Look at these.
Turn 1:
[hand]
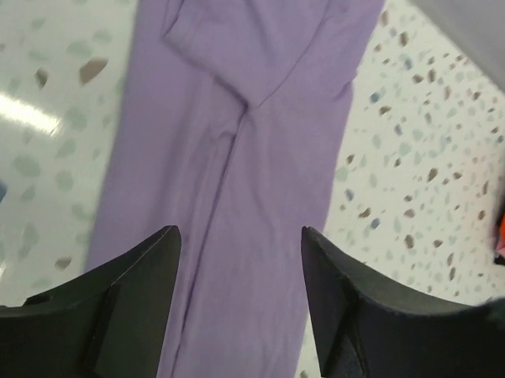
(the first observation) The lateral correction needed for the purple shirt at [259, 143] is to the right.
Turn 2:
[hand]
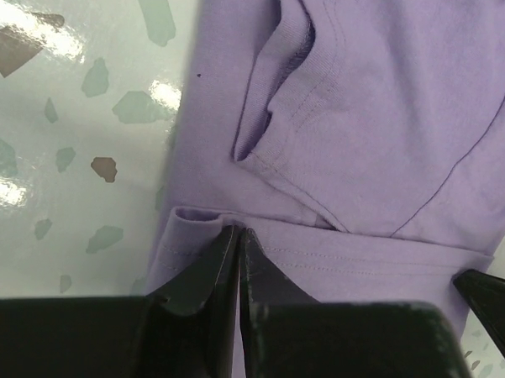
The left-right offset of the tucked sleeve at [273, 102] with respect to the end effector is 0.6 inches to the right.
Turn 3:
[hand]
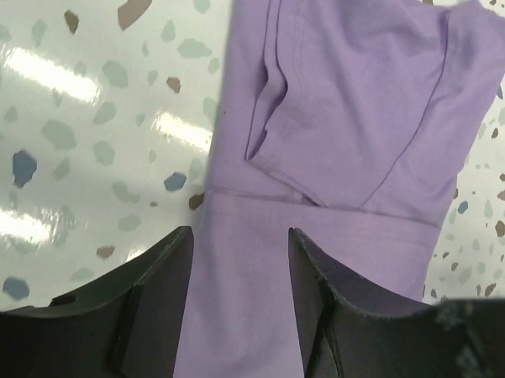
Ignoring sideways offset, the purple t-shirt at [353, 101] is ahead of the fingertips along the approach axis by 5.9 inches.
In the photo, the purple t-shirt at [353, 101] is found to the right of the gripper.
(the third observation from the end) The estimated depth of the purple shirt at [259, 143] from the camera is 13.1 inches.
